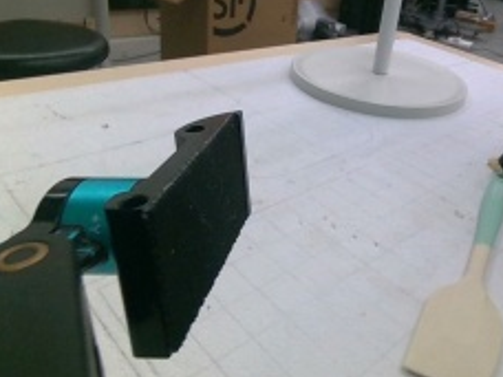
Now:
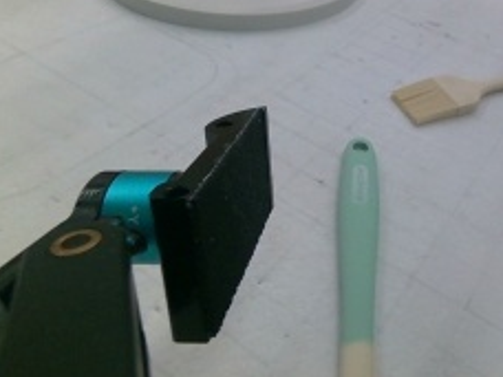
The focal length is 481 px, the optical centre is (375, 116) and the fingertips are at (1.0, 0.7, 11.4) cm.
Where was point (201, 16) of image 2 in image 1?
[361, 104]
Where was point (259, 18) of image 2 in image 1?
[398, 109]
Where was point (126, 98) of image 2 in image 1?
[321, 141]
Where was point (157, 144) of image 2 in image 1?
[342, 166]
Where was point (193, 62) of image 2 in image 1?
[357, 129]
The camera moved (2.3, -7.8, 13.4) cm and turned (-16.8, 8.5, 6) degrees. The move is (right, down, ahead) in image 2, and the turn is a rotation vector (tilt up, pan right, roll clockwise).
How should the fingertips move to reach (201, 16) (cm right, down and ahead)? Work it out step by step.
In image 1: (361, 104)
Lens distortion: small
Without the rotation = (361, 104) rotated by (16.8, -8.5, -6) degrees = (277, -38)
Disparity in x = 277 - 201 = 76 px
Pixels from centre = 277 - 375 = -98 px
Depth = (focal length * move right - pixels from centre * move ahead) / disparity = (481 * 2.3 - (-98) * 13.4) / 76 = (1106.3 - (-1313.2)) / 76 = 2419.5 / 76 = 31.8 cm
Right of the camera = (x - centre x) * depth / focal length = (201 - 375) * 31.8 / 481 = -11.5 cm
Down from the camera = (y - centre y) * depth / focal length = (16 - 116) * 31.8 / 481 = -6.6 cm
Offset = (right, down, depth) - fingertips = (-11.5, -6.6, 31.8) - (1.0, 0.7, 11.4) = (-12.5, -7.3, 20.4) cm
Between the fingers? no
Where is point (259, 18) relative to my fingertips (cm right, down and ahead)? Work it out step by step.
In image 1: (398, 109)
Lens distortion: small
Without the rotation = (398, 109) rotated by (16.8, -8.5, -6) degrees = (317, -36)
Disparity in x = 317 - 259 = 58 px
Pixels from centre = 317 - 375 = -58 px
Depth = (focal length * move right - pixels from centre * move ahead) / disparity = (481 * 2.3 - (-58) * 13.4) / 58 = (1106.3 - (-777.2)) / 58 = 1883.5 / 58 = 32.5 cm
Right of the camera = (x - centre x) * depth / focal length = (259 - 375) * 32.5 / 481 = -7.8 cm
Down from the camera = (y - centre y) * depth / focal length = (18 - 116) * 32.5 / 481 = -6.6 cm
Offset = (right, down, depth) - fingertips = (-7.8, -6.6, 32.5) - (1.0, 0.7, 11.4) = (-8.8, -7.3, 21.1) cm
Between the fingers? no
